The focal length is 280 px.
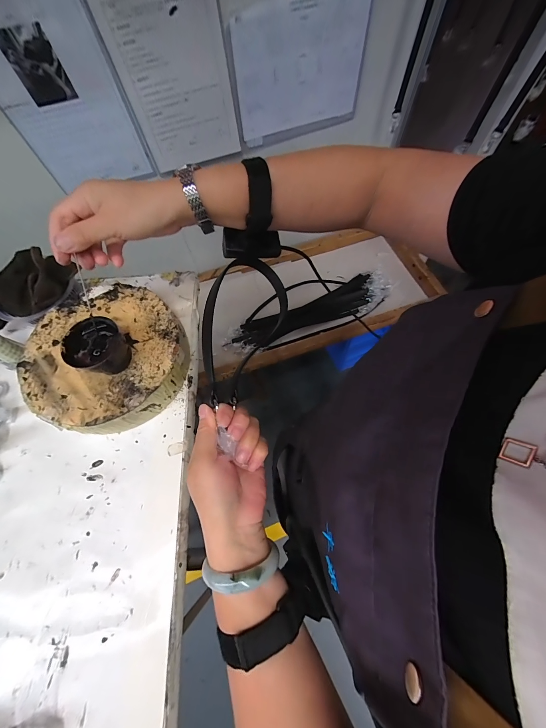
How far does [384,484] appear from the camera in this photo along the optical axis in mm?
157

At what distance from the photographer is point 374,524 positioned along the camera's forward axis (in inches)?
6.22

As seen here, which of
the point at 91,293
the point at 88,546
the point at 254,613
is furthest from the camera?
the point at 91,293

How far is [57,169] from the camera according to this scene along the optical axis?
0.600 metres

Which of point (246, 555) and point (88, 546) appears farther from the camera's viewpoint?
point (88, 546)

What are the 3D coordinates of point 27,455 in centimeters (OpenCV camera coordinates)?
(-31.4, 11.7, 35.3)

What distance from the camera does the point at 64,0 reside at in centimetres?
43.2

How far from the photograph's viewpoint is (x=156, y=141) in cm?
61.9

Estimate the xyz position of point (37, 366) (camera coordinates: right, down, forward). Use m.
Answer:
(-0.295, 0.003, 0.346)

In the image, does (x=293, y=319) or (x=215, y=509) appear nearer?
(x=215, y=509)

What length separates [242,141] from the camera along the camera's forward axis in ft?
2.251

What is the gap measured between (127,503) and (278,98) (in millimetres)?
843

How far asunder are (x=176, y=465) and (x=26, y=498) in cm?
18.0

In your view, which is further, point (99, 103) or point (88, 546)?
point (99, 103)

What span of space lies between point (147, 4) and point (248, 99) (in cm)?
22.4

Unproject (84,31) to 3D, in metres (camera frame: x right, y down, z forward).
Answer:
(-0.317, -0.558, 0.463)

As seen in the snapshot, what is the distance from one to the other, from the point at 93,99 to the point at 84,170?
0.136 meters

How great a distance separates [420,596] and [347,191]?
1.073 ft

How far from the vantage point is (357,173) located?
0.280 metres

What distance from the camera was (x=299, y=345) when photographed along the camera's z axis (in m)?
0.863

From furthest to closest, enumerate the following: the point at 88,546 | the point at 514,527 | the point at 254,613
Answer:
the point at 88,546
the point at 254,613
the point at 514,527

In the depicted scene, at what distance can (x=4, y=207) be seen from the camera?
62.9cm

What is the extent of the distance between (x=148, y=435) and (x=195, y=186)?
29.4 centimetres
